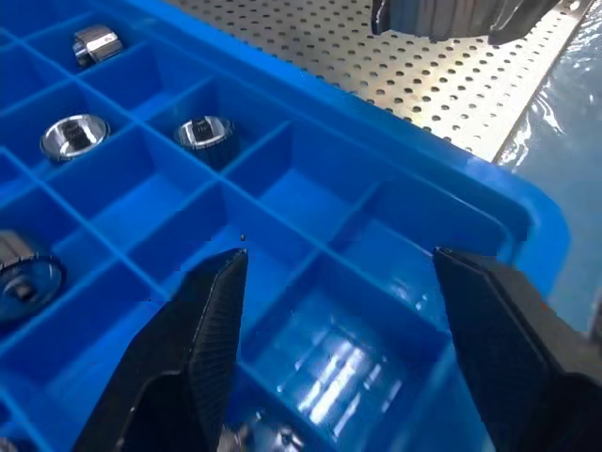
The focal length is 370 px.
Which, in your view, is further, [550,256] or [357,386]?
[357,386]

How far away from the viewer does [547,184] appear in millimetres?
220

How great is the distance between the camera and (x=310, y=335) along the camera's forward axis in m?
0.16

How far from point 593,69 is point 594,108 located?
5.4cm

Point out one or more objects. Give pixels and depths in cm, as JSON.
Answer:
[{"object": "roller", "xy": [204, 132], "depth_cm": 19.8}]

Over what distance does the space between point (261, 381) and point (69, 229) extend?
0.415 feet

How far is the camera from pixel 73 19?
0.23m

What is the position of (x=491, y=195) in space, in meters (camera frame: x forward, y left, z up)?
(0.140, -0.073, 0.013)

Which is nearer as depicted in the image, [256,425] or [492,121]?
[256,425]

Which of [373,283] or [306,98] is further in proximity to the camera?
[306,98]

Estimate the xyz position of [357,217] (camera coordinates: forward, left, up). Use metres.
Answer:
(0.169, -0.026, 0.005)

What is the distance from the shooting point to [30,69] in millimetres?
225

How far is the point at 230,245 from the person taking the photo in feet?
0.59

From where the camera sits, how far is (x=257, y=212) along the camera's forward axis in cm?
16.1

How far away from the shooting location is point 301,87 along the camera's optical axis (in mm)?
172

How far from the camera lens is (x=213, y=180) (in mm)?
164

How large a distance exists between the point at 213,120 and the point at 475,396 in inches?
7.04

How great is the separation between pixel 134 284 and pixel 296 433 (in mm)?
86
